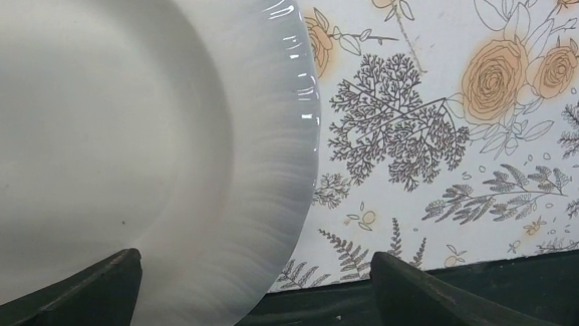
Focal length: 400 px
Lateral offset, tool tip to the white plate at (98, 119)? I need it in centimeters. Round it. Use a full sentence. The side-to-side move that centers the gripper on the white plate at (98, 119) is 5 cm to the left.
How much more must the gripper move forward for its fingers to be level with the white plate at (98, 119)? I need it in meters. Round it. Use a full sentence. Depth-wise, along the approach, the white plate at (98, 119) lies in front of the fingers by 0.03 m.
